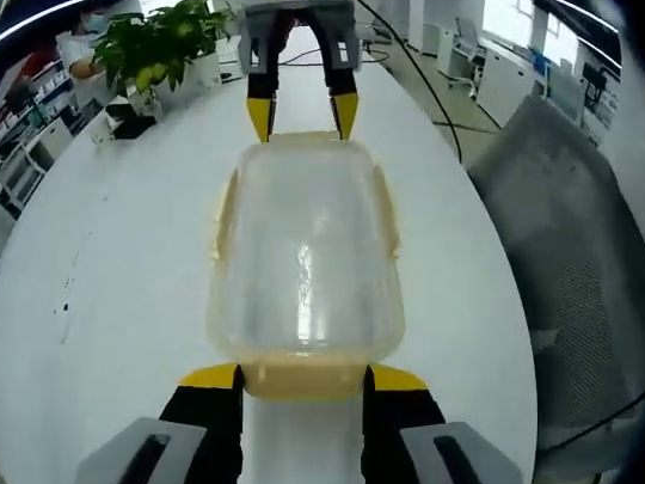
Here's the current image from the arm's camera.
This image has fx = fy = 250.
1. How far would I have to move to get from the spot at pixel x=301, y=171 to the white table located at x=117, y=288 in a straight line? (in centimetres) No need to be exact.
approx. 26 cm
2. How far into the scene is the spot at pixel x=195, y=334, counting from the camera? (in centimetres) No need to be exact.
approx. 21 cm
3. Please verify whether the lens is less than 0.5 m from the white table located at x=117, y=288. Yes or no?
yes
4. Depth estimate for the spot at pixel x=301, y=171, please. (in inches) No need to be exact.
approx. 8 in
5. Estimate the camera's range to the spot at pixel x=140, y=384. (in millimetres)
approx. 171 mm
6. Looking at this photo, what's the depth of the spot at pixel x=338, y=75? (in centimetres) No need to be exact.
approx. 17 cm
